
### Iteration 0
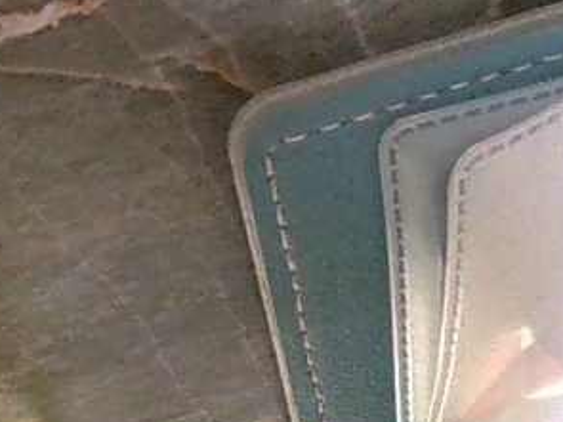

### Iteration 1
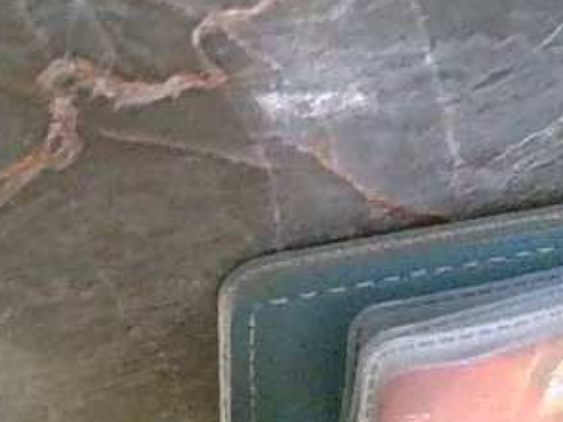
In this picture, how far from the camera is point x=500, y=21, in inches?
Approx. 2.7 inches
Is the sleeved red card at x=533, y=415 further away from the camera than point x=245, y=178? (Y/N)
Y
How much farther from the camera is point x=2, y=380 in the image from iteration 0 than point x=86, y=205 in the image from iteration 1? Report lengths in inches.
0.9 inches
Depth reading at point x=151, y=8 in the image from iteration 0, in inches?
Approx. 2.5 inches
